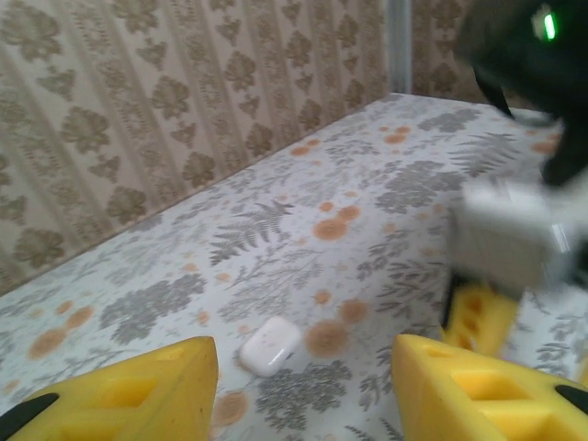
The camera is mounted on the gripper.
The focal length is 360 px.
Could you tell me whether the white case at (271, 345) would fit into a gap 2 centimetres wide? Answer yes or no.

No.

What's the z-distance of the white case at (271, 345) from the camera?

32.8 centimetres.

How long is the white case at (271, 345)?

5.6 centimetres.

